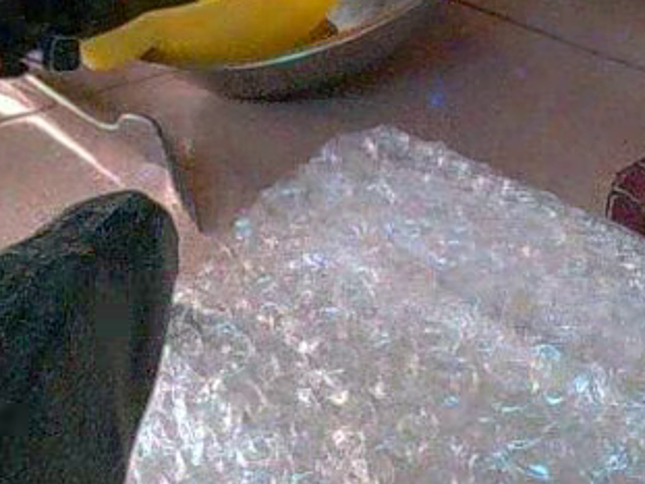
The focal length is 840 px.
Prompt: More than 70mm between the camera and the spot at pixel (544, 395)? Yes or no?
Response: Yes

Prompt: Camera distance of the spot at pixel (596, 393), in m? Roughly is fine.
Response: 0.16m, roughly.

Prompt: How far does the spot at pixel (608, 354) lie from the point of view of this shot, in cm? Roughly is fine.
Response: 16cm from the camera.

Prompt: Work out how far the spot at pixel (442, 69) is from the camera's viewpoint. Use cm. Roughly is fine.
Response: Depth: 37cm.

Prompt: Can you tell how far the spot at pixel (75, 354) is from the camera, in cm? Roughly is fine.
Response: It's roughly 7cm from the lens.

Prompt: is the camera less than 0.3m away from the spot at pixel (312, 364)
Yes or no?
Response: Yes

